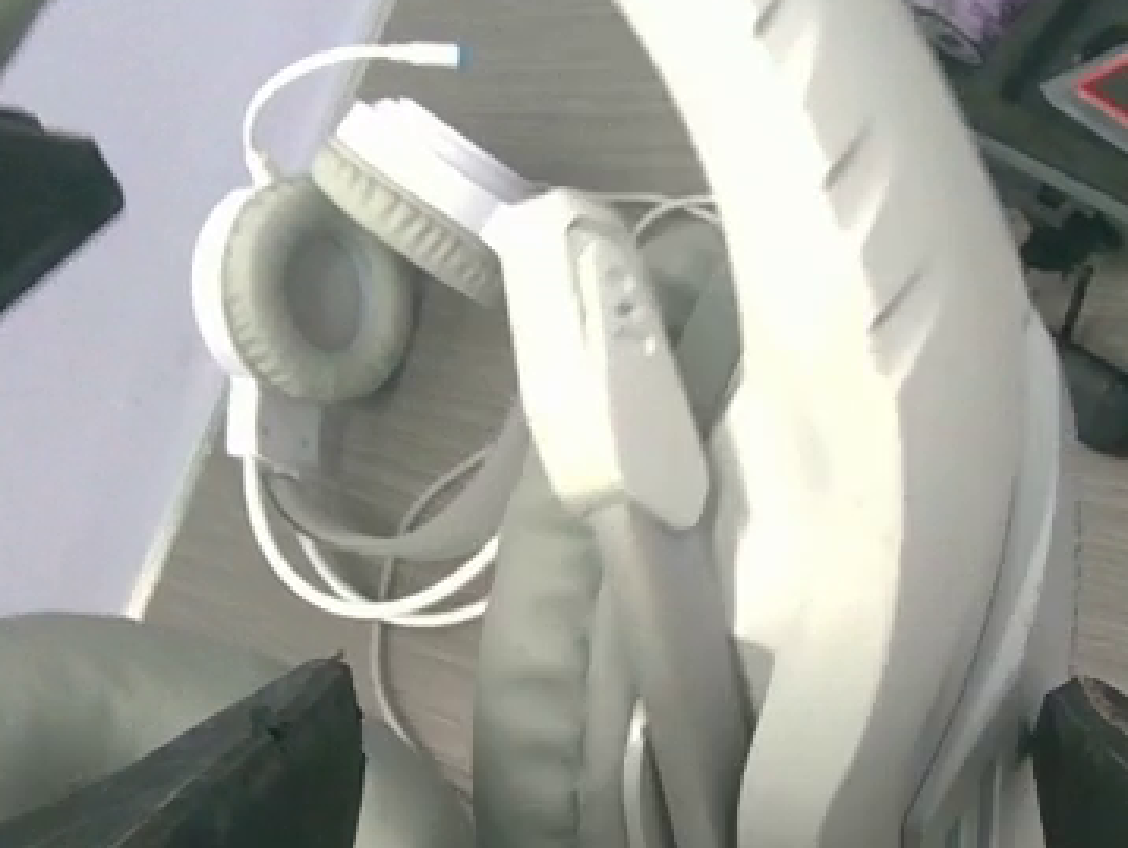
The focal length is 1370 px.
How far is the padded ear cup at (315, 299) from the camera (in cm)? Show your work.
Actual span ≈ 9.4 cm
Edges: (315, 184), (315, 401)
Span in the image = 401 - 184 = 217 px
Distance = focal length × actual span / span in the image = 1370 × 9.4 / 217 = 59.3 cm
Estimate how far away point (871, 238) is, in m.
0.118
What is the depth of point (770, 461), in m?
0.122
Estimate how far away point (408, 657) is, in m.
0.592
